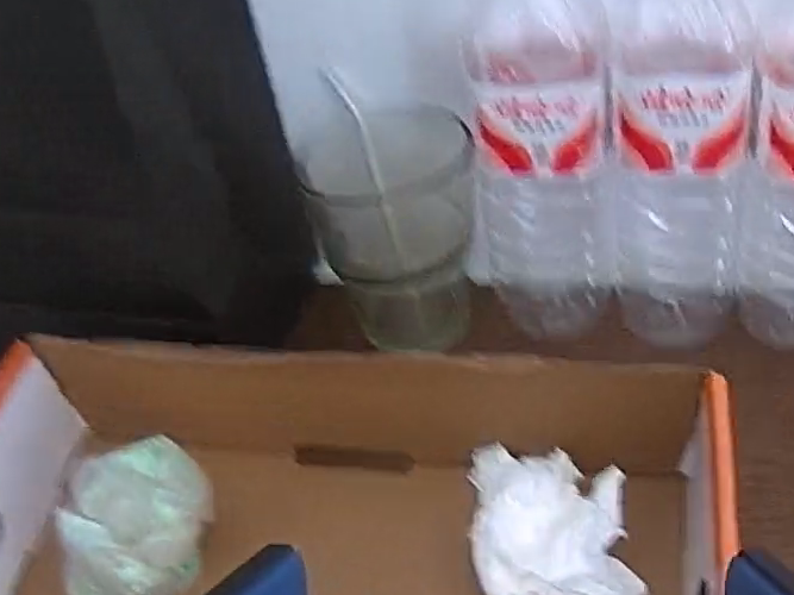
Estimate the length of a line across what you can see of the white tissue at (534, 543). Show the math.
Physical span ~ 5.5 cm
Opposite edges: (470, 543), (612, 543)
Apparent span = 612 - 470 = 142 px
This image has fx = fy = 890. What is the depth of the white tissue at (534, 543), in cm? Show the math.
Depth = focal length * physical span / apparent span = 890 * 5.5 / 142 = 34.5 cm
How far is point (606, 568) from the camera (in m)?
0.337
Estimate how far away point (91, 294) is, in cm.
40.1
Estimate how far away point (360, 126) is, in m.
0.430
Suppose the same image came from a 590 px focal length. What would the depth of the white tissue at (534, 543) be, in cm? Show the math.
Depth = focal length * physical span / apparent span = 590 * 5.5 / 142 = 22.9 cm
